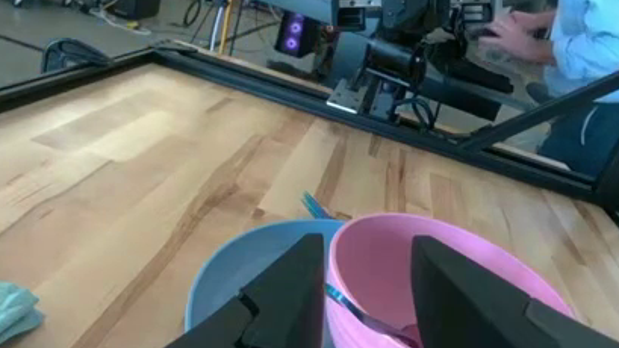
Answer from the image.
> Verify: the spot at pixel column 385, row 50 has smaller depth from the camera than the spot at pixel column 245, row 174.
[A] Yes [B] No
B
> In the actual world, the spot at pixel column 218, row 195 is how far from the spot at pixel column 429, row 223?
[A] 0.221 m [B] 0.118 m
A
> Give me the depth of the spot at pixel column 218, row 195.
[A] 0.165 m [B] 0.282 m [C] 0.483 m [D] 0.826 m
C
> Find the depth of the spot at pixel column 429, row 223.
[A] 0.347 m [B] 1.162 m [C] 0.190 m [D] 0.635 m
A
